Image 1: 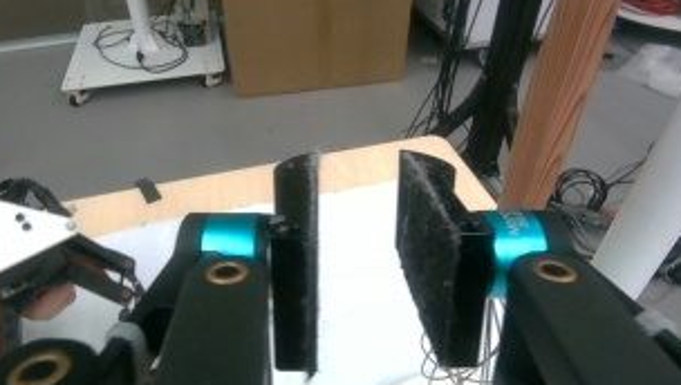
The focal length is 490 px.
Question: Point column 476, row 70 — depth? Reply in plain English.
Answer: Its depth is about 7.1 ft.

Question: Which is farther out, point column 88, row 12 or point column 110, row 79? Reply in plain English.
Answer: Point column 88, row 12 is further.

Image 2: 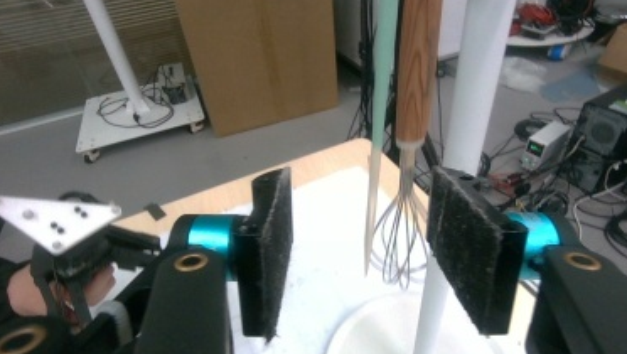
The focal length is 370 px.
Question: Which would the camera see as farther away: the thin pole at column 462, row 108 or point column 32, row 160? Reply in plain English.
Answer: Farther: point column 32, row 160

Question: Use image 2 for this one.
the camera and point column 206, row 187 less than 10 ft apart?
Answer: Yes.

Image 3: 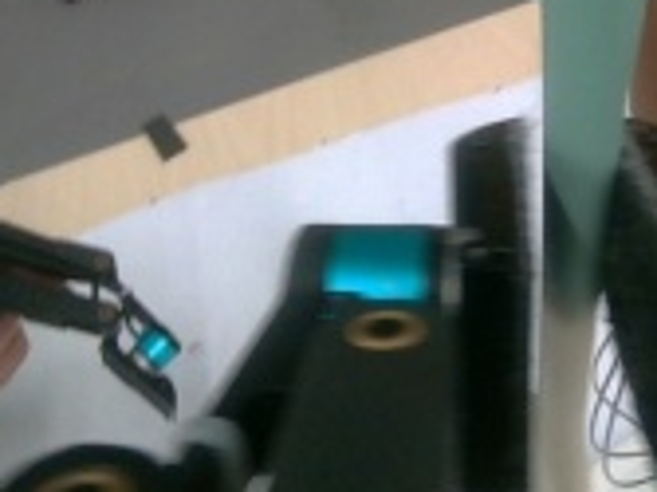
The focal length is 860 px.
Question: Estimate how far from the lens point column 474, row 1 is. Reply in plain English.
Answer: Roughly 5.4 ft.

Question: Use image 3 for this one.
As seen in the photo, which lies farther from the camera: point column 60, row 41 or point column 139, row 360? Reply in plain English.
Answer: point column 60, row 41

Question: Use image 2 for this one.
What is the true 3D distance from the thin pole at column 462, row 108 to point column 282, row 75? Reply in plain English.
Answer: It comes to 6.0 ft.

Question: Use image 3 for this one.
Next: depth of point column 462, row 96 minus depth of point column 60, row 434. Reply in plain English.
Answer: Depth difference is 0.3 ft.

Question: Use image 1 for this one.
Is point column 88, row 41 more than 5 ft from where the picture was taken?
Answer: Yes.

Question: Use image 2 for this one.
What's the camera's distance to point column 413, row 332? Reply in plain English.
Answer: The camera is 1.4 ft from point column 413, row 332.

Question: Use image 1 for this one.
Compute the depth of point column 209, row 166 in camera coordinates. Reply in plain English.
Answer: Point column 209, row 166 sits about 5.4 ft away.

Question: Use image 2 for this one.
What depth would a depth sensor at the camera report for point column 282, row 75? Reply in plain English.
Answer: Its depth is about 6.3 ft.

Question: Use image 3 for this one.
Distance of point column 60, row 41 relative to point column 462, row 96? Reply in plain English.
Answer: Somewhere around 5.1 ft.

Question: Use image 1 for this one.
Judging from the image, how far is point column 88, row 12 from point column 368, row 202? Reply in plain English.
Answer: About 7.5 ft, straight-line.

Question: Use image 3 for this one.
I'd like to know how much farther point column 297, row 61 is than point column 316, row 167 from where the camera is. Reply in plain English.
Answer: Something like 3.6 ft.

